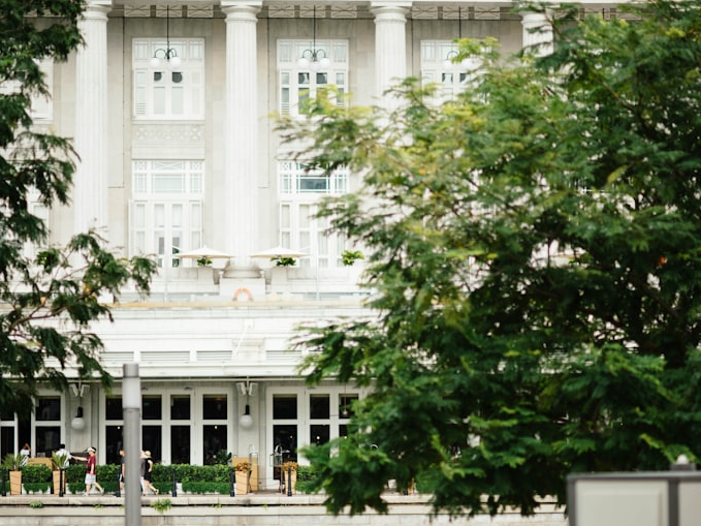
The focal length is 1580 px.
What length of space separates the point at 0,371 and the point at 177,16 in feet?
129

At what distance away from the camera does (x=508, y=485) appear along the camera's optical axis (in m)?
20.4

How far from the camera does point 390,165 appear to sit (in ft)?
68.8

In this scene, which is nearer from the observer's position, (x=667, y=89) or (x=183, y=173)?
(x=667, y=89)

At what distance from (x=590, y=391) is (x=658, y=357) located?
1011mm

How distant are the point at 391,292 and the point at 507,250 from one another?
1.62m

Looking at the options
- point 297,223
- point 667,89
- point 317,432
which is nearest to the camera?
point 667,89

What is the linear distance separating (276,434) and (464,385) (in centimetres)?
3211

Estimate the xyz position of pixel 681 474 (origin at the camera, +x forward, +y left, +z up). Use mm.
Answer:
(12870, -2706, -1728)

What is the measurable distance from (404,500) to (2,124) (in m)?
20.4

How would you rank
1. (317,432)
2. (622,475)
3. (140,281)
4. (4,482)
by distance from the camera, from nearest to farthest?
(622,475) → (140,281) → (4,482) → (317,432)

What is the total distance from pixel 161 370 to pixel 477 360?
2979cm

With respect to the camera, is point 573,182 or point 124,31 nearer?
point 573,182

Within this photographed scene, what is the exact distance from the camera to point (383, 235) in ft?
69.3

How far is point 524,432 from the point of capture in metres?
20.9

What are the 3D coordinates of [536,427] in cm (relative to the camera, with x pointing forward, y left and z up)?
(2120, -250, -221)

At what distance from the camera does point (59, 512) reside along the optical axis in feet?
133

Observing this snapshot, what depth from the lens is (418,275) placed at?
20.5 meters

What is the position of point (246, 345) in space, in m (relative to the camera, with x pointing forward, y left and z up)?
(51.73, 3.41, -2.70)

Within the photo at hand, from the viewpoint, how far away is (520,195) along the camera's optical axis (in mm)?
20723

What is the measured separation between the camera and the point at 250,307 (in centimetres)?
5321

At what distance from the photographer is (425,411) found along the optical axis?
20551 mm

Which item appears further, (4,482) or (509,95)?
(4,482)
